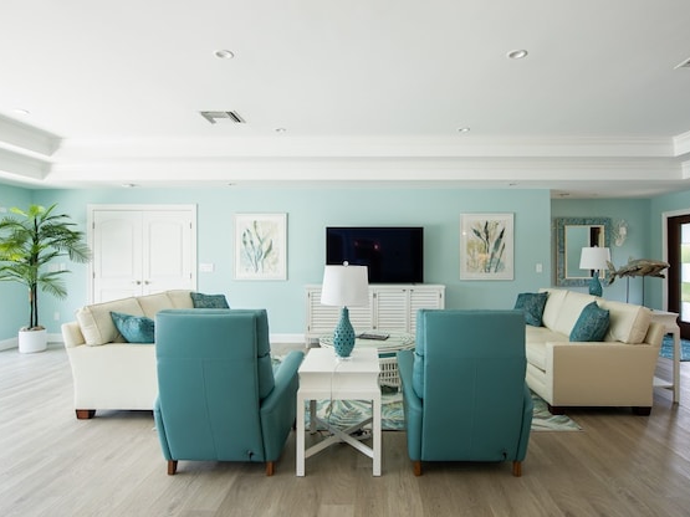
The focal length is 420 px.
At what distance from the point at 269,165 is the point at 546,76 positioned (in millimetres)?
3324

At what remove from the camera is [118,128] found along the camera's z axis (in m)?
4.53

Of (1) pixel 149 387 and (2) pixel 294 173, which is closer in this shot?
(1) pixel 149 387

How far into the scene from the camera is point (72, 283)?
20.4 feet

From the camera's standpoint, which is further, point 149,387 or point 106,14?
point 149,387

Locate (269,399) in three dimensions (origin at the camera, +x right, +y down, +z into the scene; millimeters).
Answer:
(-431, 804, 2371)

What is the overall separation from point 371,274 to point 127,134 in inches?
136

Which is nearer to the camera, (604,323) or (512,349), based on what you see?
(512,349)

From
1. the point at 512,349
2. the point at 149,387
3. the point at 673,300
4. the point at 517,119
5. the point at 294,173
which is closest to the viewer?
the point at 512,349

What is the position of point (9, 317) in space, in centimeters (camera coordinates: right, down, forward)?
(-469, 83, 587)

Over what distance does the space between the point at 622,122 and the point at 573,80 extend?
56.1 inches

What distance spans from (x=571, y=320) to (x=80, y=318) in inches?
179

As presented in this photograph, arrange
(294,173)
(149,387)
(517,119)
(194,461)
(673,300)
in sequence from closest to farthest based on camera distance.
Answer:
(194,461), (149,387), (517,119), (294,173), (673,300)

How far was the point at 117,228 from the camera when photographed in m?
6.16

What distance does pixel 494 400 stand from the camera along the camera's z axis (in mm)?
2266

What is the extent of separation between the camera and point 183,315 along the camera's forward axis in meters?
2.26

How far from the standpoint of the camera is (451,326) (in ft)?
7.24

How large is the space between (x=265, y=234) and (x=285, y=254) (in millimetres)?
413

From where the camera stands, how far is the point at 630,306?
3.50 meters

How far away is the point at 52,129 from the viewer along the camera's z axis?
4619 mm

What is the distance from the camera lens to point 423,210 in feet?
19.7

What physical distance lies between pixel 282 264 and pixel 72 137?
2.98 meters

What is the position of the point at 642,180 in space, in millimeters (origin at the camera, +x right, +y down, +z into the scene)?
(3786, -990, 5238)
